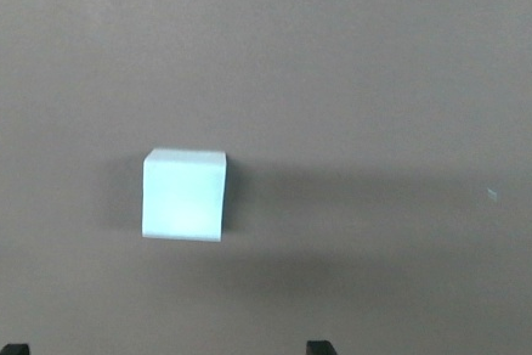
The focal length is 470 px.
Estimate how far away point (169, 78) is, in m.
0.39
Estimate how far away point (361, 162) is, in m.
0.40
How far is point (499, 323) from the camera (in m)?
0.43
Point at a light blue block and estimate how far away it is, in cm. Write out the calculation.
Position in the image: (185, 182)
Opposite edges: (143, 192), (222, 196)
Apparent size = √((222 − 143)² + (196 − 192)²) = 79 px
Actual size ≈ 5.8 cm
Distance = focal length × actual size ÷ apparent size = 470 × 5.8 ÷ 79 = 34.5 cm
